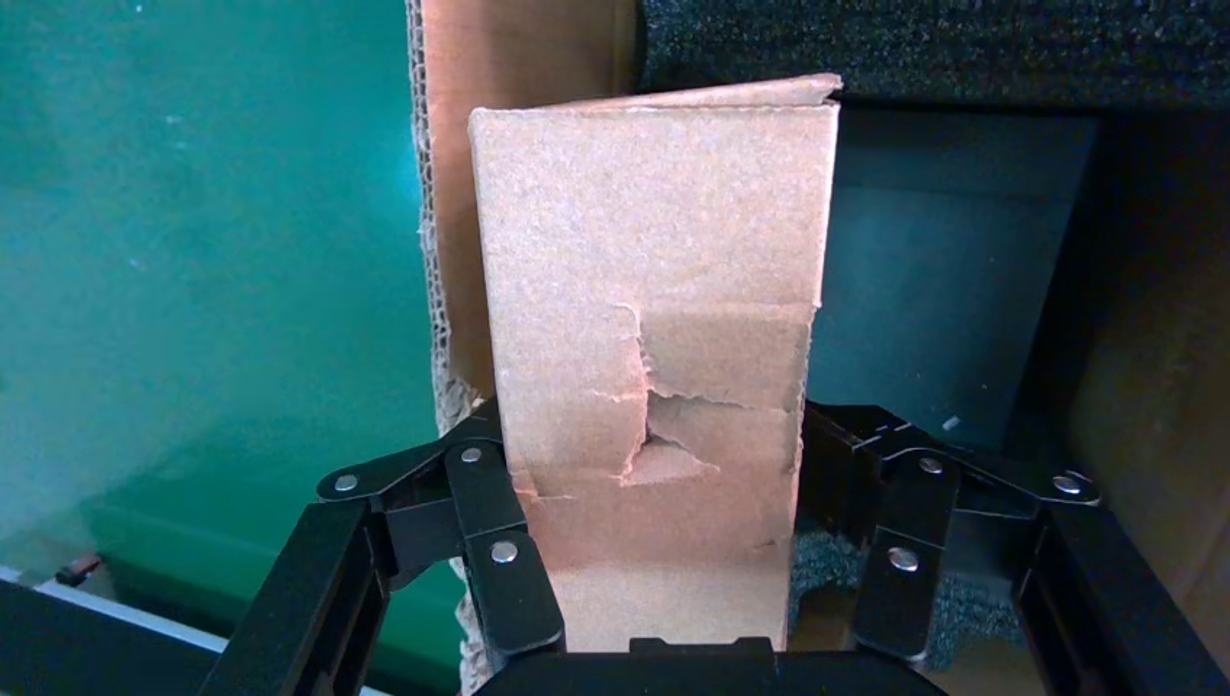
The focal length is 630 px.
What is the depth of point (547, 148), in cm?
10.1
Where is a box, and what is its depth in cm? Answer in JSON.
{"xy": [653, 290], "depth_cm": 10.8}
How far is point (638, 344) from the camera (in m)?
0.112
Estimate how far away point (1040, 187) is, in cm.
31.7
